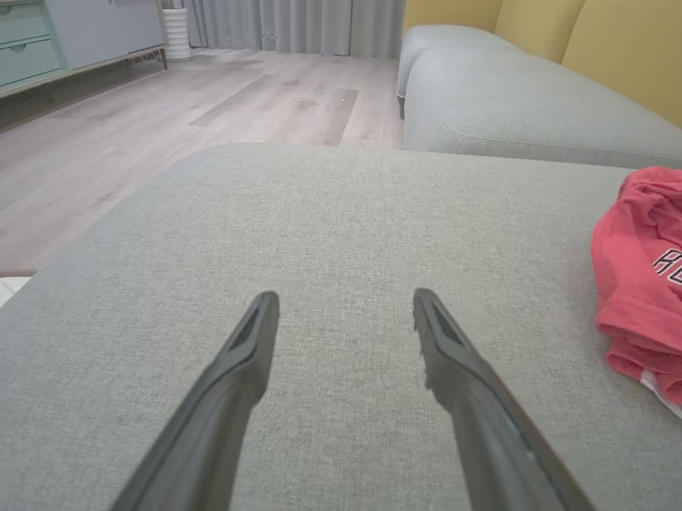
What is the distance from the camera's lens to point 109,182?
1186 mm

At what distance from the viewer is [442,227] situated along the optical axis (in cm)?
29.4

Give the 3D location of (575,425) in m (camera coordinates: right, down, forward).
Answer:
(0.121, 0.088, 0.170)

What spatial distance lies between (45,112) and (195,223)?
2.197 metres

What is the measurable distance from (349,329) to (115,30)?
9.071 feet

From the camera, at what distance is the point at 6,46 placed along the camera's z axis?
149.6 centimetres

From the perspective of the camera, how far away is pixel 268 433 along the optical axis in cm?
17.0

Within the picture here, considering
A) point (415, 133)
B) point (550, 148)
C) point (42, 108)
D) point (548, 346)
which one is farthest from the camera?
point (42, 108)

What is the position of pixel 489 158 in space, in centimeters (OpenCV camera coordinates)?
(18.7, -12.2, 43.6)

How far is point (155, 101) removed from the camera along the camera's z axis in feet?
6.459

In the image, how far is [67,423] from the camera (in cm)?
17.3

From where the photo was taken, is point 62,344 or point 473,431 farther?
point 62,344

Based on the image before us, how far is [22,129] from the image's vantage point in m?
1.595

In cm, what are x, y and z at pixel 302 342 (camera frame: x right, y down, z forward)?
(-2.3, 5.2, 20.6)

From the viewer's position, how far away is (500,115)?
677 millimetres

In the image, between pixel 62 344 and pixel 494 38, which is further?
pixel 494 38

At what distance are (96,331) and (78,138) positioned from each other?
5.654 ft

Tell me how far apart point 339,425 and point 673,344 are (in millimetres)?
174

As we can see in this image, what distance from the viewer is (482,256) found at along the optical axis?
264 mm

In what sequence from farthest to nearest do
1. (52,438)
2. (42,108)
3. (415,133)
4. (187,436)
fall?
(42,108), (415,133), (52,438), (187,436)

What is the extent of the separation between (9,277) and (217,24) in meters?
3.791

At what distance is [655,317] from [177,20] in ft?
11.789

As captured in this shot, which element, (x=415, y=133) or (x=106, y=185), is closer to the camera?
(x=415, y=133)
